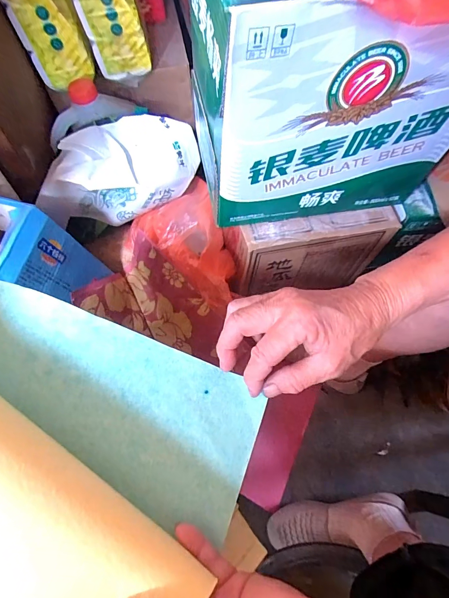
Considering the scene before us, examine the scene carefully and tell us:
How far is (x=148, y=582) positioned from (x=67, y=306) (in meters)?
0.20

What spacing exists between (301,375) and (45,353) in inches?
7.67

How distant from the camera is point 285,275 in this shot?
0.56 meters

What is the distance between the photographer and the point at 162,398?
0.26m

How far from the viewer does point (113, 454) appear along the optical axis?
0.24 metres

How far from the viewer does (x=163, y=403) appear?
0.26 meters

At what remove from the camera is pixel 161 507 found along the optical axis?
22.6 cm

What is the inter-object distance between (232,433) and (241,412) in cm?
1.7

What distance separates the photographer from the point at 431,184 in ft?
1.61

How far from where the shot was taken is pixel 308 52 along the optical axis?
265 millimetres

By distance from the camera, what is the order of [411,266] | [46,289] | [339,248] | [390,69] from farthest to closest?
1. [339,248]
2. [46,289]
3. [390,69]
4. [411,266]

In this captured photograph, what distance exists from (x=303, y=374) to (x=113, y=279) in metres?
0.46

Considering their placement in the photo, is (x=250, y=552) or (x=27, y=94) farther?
(x=27, y=94)

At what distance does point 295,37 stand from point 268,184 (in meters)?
0.17

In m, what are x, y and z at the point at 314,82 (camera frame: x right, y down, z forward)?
(0.078, -0.188, 0.289)

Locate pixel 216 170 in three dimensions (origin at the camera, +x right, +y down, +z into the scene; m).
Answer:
(-0.009, -0.152, 0.394)

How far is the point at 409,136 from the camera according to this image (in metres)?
0.37

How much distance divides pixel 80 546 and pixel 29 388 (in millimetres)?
115

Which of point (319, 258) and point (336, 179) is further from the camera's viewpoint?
point (319, 258)

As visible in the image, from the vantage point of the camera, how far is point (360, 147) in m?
0.38

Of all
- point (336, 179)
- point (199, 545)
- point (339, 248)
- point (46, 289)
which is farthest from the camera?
point (339, 248)

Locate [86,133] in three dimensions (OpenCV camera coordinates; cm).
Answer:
(-21.8, -26.1, 52.5)
